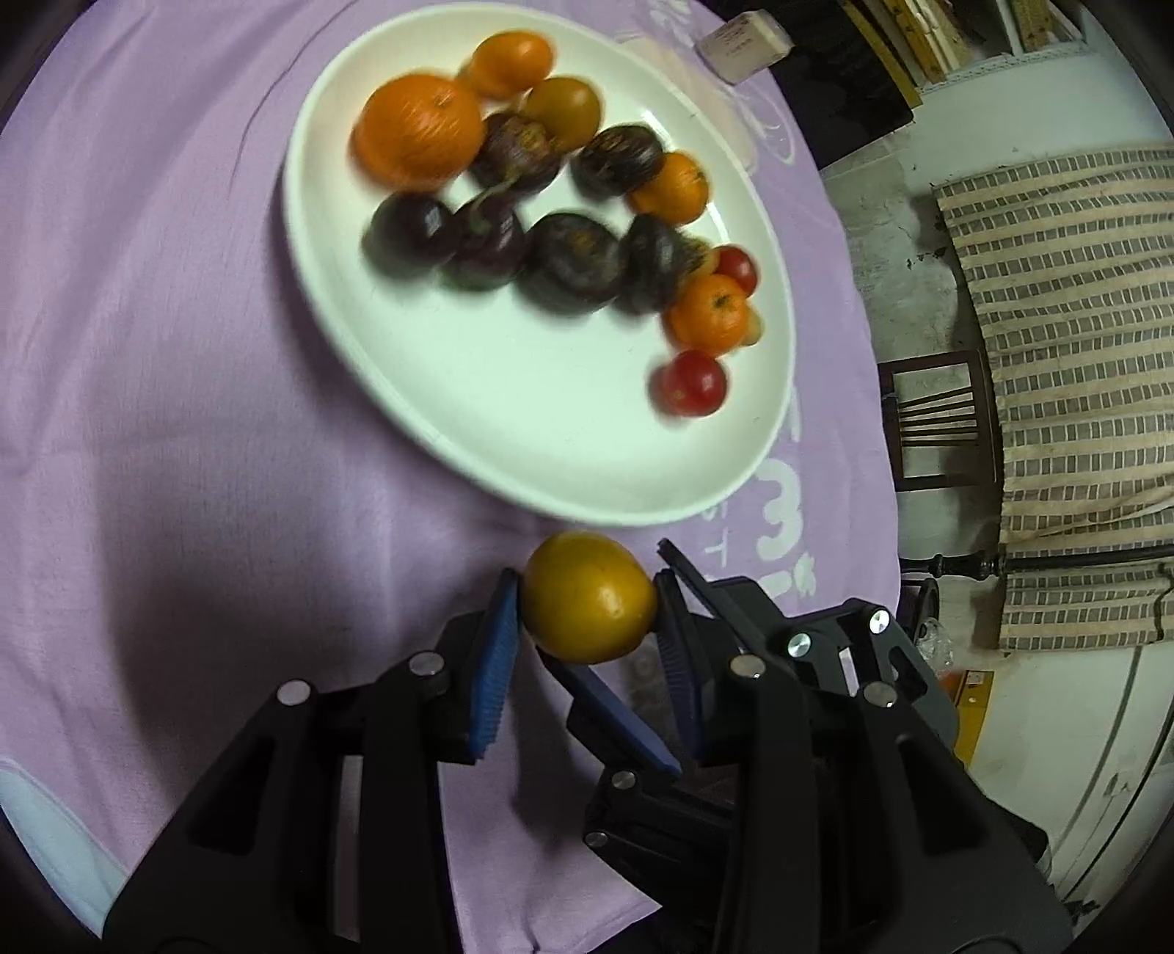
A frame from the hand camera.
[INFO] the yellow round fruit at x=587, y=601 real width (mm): 37
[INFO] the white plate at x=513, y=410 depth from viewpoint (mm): 151
